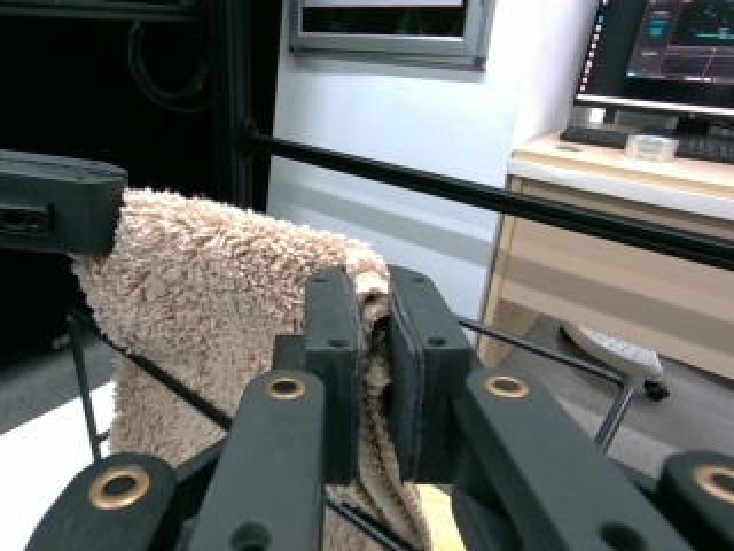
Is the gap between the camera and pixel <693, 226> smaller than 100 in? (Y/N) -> Y
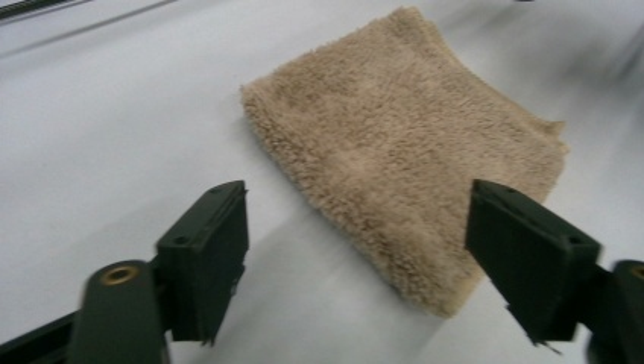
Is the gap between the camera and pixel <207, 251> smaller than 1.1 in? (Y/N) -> N
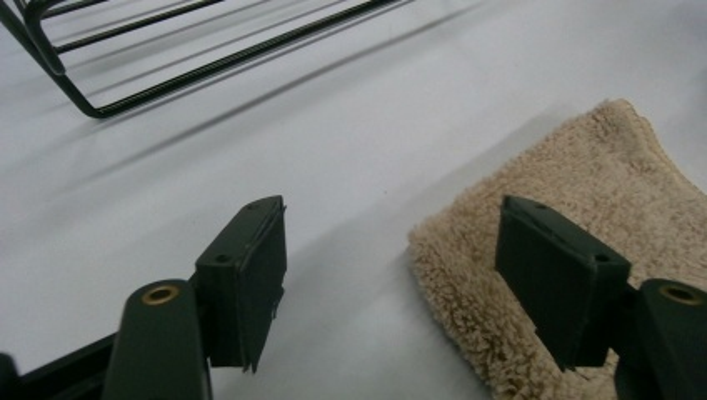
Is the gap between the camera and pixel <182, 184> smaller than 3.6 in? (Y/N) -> N
